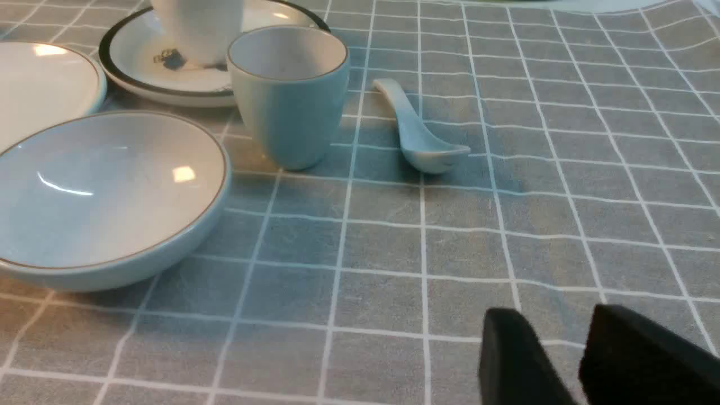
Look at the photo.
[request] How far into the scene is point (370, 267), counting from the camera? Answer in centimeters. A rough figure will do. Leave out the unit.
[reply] 28
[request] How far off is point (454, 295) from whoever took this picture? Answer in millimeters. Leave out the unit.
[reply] 266
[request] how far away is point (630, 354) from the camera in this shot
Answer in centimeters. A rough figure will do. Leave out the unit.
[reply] 10
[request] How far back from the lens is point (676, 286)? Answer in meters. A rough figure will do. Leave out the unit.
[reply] 0.28
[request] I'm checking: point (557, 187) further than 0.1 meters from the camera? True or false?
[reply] True
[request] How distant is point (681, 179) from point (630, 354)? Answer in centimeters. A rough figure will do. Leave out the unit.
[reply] 30
